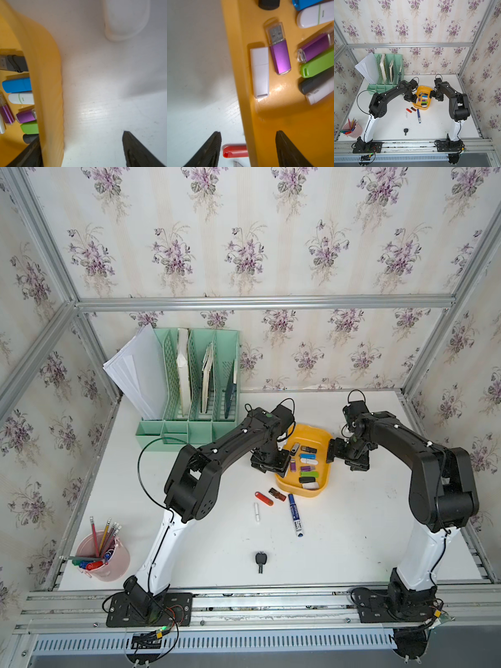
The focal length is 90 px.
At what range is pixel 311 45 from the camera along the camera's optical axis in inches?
4.04

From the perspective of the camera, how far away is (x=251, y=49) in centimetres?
9.6

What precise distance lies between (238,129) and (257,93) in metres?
0.064

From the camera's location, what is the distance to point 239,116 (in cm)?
13.1

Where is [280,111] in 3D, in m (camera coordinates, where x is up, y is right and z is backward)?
(-0.038, 0.045, -0.138)

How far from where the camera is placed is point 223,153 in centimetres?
14.9

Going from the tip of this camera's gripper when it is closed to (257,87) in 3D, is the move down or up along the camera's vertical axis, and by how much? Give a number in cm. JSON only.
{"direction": "up", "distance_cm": 4.5}

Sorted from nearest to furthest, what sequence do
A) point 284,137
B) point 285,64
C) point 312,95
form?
1. point 284,137
2. point 285,64
3. point 312,95

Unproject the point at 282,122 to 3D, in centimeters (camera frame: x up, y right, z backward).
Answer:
(-5.4, 4.8, -14.0)

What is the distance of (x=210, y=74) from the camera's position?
0.333ft

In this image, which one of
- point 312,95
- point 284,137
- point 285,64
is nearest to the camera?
point 284,137

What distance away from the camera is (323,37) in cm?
10.2

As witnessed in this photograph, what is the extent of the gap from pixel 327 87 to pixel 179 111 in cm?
19.3

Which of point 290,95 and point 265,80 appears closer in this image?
point 265,80

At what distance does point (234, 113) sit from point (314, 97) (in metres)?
0.112

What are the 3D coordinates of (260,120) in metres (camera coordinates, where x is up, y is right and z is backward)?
(-0.050, 0.015, -0.134)

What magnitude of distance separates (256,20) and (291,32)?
39mm

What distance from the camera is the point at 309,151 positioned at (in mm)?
112

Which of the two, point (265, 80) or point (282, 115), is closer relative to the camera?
point (265, 80)

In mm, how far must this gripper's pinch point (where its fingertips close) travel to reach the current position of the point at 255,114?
36

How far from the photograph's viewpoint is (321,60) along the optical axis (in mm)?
110

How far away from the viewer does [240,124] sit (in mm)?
137

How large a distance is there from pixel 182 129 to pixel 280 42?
15.6 cm

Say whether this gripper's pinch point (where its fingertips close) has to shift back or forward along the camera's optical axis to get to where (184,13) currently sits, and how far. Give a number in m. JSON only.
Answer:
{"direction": "back", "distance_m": 0.018}

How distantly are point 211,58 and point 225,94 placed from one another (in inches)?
1.68

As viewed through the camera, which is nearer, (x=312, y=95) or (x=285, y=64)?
(x=285, y=64)

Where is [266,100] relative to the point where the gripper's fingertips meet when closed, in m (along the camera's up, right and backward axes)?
(0.028, 0.022, -0.032)
